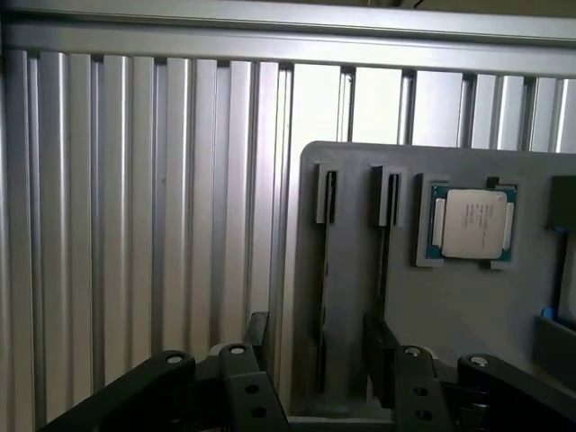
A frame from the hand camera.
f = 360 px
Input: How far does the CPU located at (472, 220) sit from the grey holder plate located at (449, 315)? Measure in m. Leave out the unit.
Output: 0.065
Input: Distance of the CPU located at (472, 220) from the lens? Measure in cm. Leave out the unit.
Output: 21.4
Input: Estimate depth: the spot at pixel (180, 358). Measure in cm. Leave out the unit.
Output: 9.9
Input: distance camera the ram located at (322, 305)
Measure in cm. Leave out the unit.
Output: 22.7
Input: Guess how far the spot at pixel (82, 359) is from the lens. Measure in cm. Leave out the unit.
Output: 23.9
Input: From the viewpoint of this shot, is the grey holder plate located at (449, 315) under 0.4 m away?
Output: Yes
